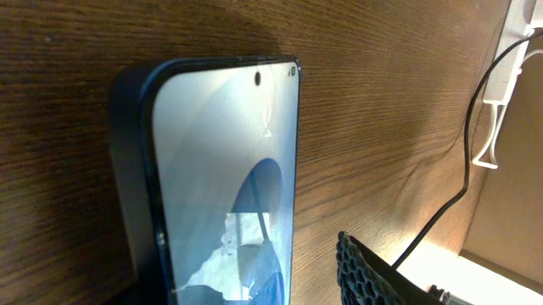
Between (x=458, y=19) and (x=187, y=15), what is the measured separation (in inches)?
9.83

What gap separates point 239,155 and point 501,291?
0.95 meters

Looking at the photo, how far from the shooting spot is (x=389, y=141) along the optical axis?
0.635 ft

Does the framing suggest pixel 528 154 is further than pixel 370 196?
Yes

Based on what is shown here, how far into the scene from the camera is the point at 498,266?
2.415 ft

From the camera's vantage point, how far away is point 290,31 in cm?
10.2

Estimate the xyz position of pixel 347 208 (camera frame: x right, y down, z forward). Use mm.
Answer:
(48, 35, 175)

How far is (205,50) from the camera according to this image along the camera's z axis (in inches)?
3.18

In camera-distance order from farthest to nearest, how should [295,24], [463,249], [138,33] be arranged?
[463,249] > [295,24] > [138,33]

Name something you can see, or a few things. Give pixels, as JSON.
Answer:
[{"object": "phone", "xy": [225, 177]}]

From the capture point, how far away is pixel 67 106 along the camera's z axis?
6.1 centimetres

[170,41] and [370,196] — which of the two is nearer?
[170,41]

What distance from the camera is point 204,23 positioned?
7.8 cm

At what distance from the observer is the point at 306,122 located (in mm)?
123

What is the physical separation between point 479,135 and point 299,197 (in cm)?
46.0

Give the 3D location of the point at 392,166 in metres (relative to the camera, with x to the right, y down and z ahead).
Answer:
(0.092, 0.010, 0.210)

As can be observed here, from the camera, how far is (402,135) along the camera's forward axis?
0.21 metres

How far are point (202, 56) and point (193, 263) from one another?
0.06 m
